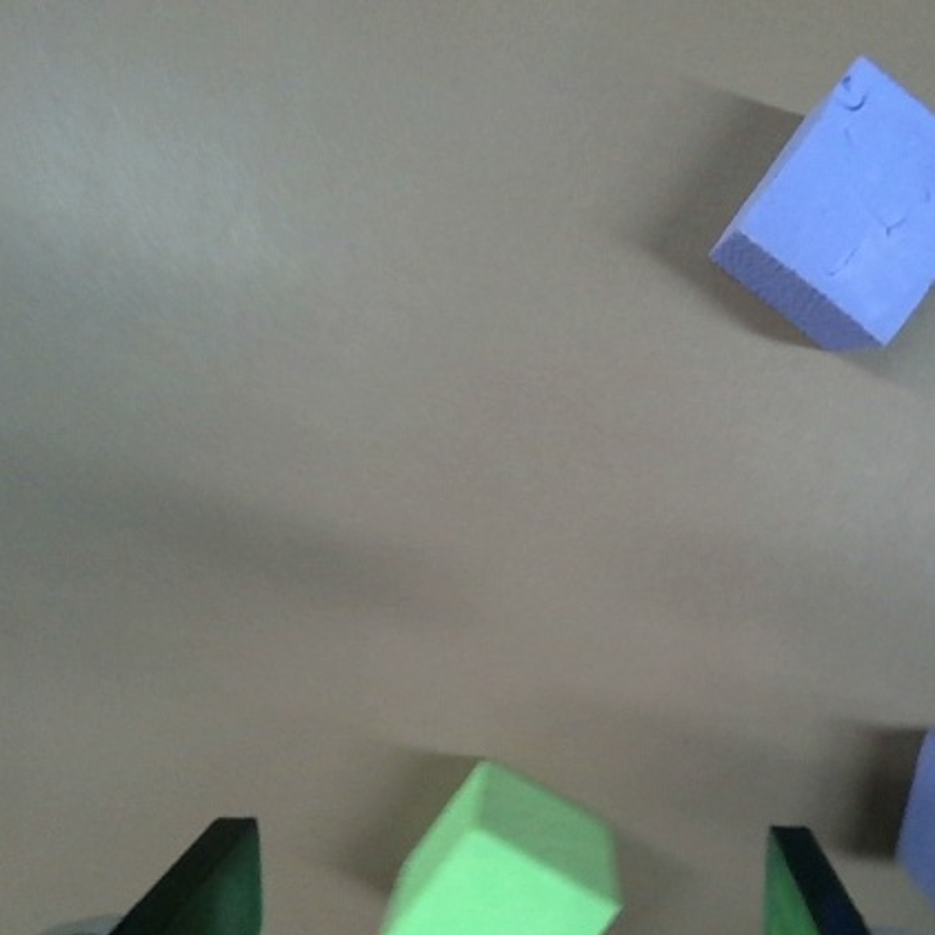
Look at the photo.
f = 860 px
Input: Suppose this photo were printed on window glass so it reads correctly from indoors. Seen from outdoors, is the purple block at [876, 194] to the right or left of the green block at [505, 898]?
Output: left
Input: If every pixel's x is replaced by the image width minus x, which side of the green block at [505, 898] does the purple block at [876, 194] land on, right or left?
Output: left
